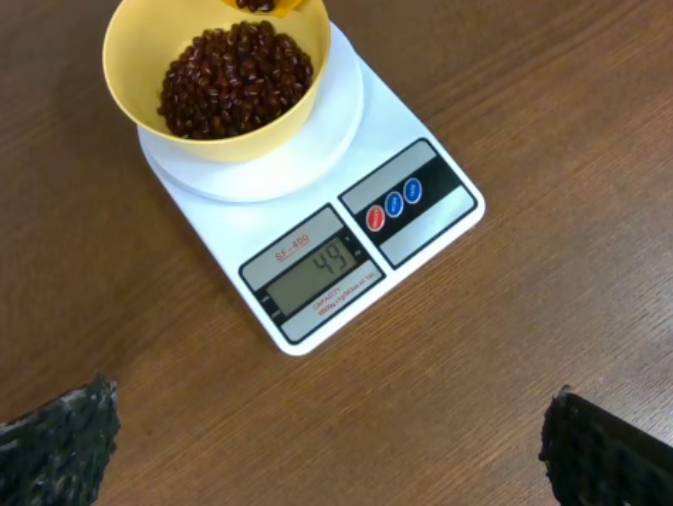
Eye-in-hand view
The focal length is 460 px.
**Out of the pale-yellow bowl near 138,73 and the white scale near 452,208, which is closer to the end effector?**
white scale

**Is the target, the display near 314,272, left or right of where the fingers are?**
left

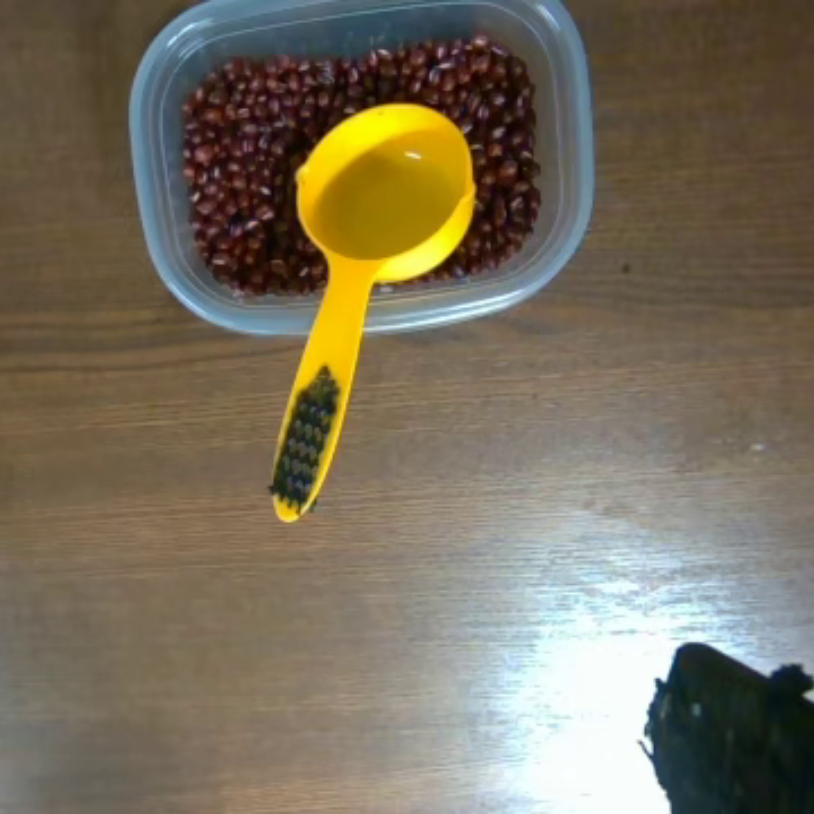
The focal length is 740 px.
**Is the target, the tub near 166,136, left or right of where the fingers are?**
left

